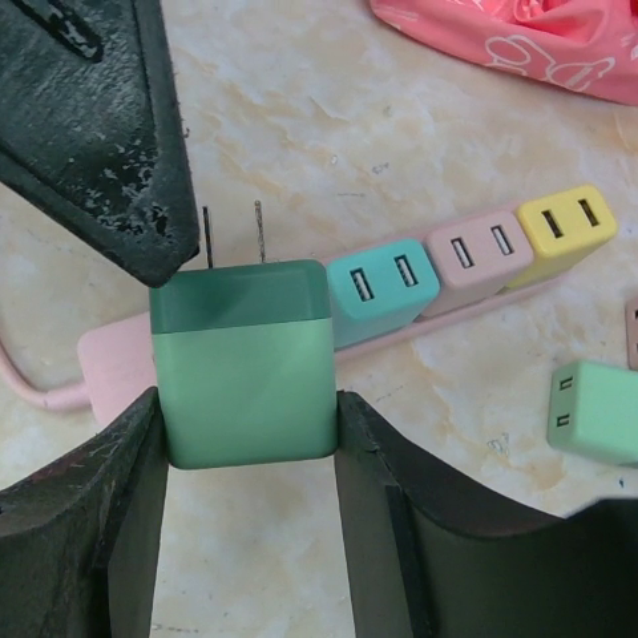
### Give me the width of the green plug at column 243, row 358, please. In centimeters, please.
3.9 centimeters

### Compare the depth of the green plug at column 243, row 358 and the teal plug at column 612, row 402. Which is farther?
the teal plug

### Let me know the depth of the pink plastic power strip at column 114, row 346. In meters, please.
0.237 meters

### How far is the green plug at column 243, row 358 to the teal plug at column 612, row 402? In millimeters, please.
206 millimeters

